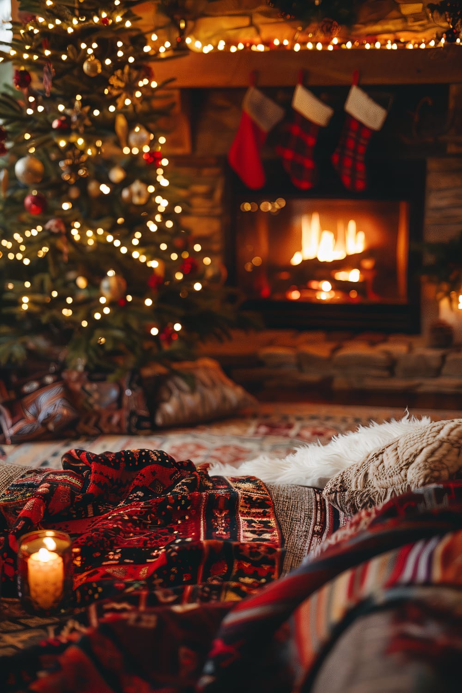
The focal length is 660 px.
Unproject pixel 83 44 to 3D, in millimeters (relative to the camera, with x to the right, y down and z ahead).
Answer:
(-576, -1184, 2596)

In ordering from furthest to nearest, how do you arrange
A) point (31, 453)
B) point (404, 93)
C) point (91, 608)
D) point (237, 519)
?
point (404, 93) → point (31, 453) → point (237, 519) → point (91, 608)

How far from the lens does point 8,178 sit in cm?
289

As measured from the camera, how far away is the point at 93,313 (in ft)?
9.28

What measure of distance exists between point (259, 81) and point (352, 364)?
1.52 meters

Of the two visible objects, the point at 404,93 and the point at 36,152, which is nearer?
the point at 36,152

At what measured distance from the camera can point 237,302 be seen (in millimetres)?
3793

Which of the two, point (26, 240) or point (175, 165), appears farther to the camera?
point (175, 165)

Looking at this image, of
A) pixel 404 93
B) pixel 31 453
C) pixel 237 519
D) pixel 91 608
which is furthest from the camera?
pixel 404 93

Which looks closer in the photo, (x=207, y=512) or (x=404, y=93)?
(x=207, y=512)

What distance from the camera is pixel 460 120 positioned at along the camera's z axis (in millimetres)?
3344

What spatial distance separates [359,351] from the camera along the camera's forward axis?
3.56 meters

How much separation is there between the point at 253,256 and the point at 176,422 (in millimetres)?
1419

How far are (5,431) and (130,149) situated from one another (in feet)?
4.33

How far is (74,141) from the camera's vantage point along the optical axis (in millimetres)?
2699

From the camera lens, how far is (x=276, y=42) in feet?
10.3

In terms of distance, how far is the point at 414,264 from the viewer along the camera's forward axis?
369 cm

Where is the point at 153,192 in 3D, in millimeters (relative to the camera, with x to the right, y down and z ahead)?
(-343, -680, 2934)

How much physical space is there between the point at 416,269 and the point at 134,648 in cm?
313

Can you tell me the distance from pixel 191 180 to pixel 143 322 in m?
0.85

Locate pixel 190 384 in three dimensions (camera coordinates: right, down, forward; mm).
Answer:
(-181, 169, 2932)

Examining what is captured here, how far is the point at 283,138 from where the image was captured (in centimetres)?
352

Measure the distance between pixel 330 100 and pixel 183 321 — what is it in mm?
1416
